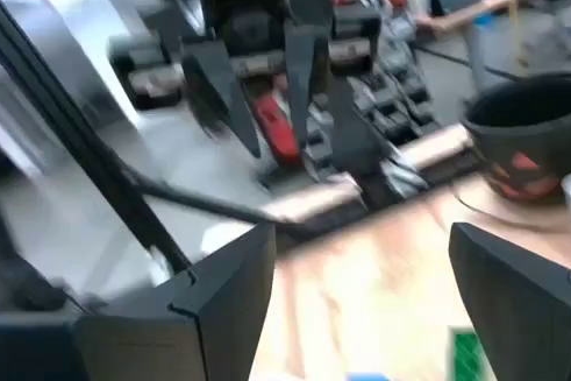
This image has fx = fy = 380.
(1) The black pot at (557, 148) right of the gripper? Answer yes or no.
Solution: yes
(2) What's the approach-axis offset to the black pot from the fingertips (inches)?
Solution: about 13.0 inches
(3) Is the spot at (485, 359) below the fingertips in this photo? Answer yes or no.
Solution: yes
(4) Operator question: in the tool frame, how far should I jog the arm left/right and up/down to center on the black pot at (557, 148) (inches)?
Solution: right by 10.4 inches, down by 2.8 inches
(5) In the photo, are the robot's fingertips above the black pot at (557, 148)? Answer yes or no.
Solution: no
